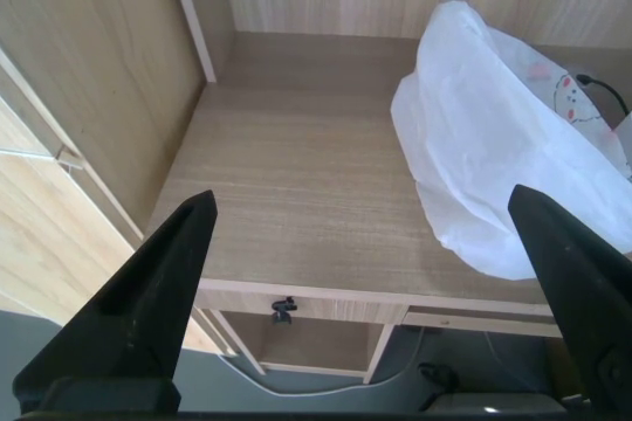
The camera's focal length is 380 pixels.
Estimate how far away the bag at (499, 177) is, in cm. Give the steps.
Physical size ≈ 14.9 cm
Edges: (435, 238), (563, 118)
Apparent size = √((563 - 435)² + (238 - 118)²) = 175 px
Distance = focal length × physical size / apparent size = 380 × 14.9 / 175 = 32.4 cm
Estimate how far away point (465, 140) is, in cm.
35.9
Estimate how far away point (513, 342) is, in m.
1.025
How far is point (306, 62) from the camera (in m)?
0.593
